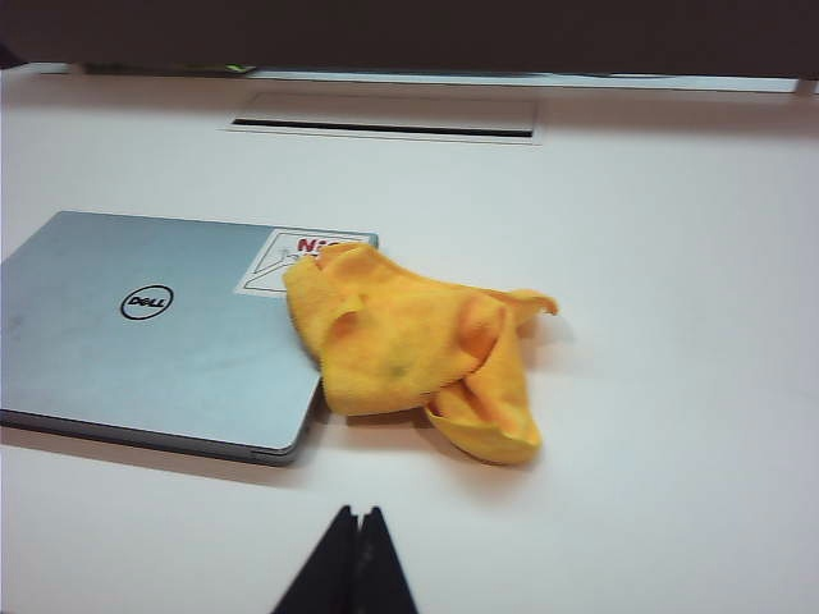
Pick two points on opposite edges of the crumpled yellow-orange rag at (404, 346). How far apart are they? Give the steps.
Actual size ≈ 16.6 cm
Edges: (290, 315), (526, 381)
Size in pixels = √((526 - 290)² + (381 - 315)²) = 245 px
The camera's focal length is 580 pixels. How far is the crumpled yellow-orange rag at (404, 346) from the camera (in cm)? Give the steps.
Distance = focal length · actual size / size in pixels = 580 · 16.6 / 245 = 39.3 cm
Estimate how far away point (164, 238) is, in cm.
52.4
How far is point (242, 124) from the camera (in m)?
0.73
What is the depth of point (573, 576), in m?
0.31
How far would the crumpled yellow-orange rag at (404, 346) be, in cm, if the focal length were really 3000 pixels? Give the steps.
Distance = focal length · actual size / size in pixels = 3000 · 16.6 / 245 = 203.3 cm
